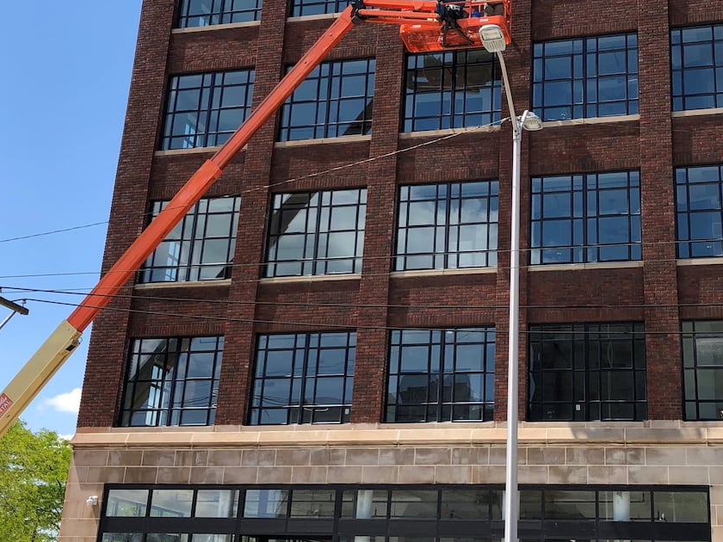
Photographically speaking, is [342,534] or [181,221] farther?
[181,221]

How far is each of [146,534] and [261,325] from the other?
229 inches

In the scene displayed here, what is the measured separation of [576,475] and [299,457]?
6.83 meters

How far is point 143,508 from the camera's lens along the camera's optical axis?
28378mm

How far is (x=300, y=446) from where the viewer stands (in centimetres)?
2722

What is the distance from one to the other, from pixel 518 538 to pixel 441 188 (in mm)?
9292

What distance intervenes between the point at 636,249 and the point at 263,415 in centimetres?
1028

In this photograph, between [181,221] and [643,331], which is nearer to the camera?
[643,331]

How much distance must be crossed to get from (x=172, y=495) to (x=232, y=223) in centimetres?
731

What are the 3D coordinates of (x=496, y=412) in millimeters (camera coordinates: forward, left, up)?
(25802, -3197, -3349)

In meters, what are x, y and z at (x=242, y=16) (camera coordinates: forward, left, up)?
(32.25, 3.52, 7.53)

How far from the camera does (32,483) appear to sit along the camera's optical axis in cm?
5417

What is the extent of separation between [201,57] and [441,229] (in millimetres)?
9462

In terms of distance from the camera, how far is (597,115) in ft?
90.1

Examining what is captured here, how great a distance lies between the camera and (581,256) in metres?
26.5

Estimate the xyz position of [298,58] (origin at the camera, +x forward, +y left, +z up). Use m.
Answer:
(31.03, 1.80, 6.06)

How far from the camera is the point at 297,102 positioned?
30.9m

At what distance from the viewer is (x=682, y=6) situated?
2735 centimetres

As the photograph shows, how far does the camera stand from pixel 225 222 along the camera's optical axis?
30491 mm

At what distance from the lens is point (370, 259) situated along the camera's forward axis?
2814 centimetres
